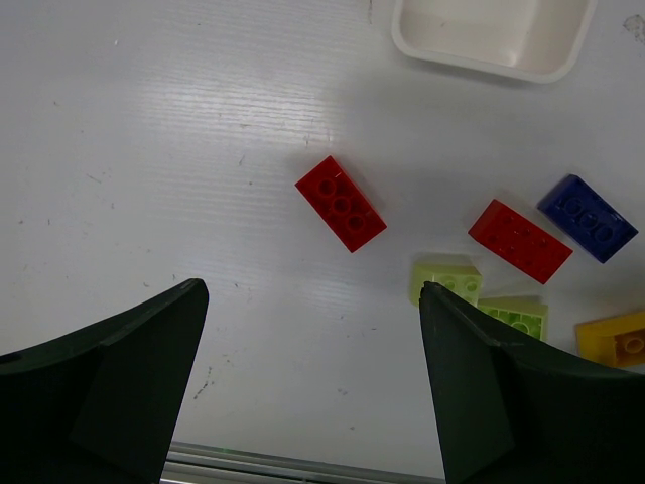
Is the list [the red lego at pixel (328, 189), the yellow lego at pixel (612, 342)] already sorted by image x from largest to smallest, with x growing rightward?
no
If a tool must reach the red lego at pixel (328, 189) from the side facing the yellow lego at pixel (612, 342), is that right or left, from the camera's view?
right
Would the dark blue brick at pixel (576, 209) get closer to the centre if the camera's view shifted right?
yes
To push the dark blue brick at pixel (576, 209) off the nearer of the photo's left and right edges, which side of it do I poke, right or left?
left
